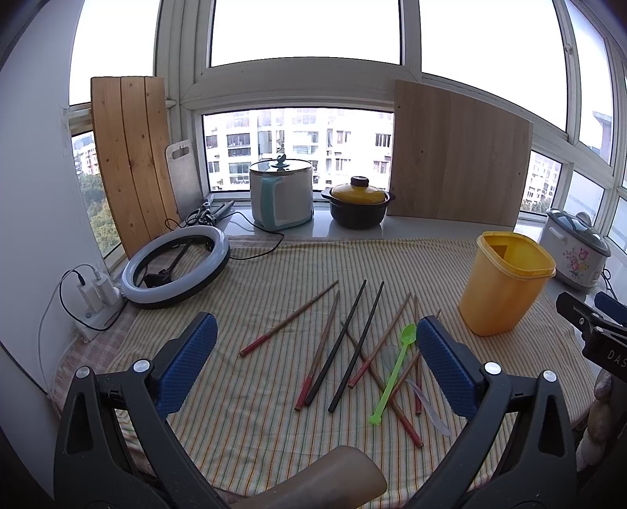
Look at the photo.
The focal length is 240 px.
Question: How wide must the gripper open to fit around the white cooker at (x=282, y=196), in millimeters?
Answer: 159 mm

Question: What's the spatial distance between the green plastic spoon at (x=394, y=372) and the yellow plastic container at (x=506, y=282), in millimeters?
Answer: 191 mm

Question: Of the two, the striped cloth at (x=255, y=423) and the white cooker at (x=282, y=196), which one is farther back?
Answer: the white cooker

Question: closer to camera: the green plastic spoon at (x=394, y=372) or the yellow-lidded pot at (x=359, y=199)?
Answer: the green plastic spoon

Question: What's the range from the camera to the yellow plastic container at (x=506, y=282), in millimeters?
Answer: 244 mm

